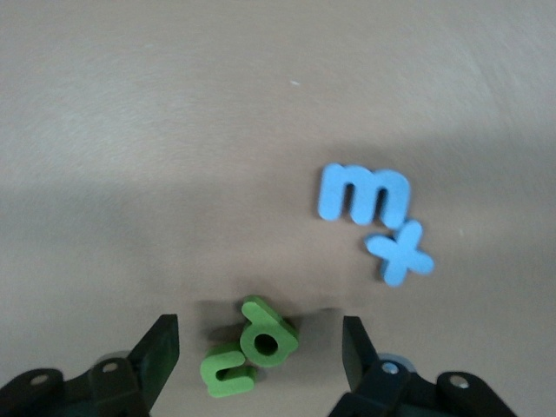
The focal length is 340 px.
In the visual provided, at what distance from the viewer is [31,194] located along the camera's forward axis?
0.159 metres

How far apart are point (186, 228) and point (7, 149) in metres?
0.091

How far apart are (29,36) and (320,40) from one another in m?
0.125

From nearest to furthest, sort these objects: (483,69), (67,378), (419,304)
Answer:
(483,69)
(419,304)
(67,378)

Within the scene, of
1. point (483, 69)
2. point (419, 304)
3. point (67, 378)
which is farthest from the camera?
point (67, 378)

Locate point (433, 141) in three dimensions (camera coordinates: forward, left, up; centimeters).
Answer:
(14.2, -6.5, 3.0)

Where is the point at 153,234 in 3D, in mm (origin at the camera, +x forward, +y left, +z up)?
(158, 60, -11)

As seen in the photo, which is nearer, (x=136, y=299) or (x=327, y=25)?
(x=327, y=25)

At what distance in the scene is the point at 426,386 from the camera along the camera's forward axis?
10.7 centimetres

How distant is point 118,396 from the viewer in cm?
8.8

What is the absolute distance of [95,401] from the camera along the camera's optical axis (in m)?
0.086

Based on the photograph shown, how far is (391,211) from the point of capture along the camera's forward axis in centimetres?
14.1

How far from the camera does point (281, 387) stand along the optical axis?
0.555 ft

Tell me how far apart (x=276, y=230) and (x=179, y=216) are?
0.046 meters

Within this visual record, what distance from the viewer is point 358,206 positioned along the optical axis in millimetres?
142

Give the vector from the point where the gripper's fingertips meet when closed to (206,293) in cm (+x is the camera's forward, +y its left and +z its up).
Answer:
(-0.2, 2.6, 2.3)

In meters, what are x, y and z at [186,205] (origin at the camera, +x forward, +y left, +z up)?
(0.155, 0.043, 0.003)

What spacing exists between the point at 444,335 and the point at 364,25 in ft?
0.468

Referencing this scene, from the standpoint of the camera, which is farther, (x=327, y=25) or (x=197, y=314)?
(x=197, y=314)

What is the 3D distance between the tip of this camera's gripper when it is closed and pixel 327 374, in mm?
38

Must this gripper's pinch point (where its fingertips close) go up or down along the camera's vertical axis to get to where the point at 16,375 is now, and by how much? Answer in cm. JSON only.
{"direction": "down", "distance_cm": 2.5}

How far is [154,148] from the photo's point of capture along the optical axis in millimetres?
151

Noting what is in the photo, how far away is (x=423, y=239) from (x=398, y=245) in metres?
0.015

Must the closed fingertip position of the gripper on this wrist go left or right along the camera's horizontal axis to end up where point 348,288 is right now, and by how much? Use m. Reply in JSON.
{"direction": "right", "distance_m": 0.042}

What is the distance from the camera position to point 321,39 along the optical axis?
13.7cm

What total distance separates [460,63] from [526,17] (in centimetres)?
2.8

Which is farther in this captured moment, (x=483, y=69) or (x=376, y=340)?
(x=376, y=340)
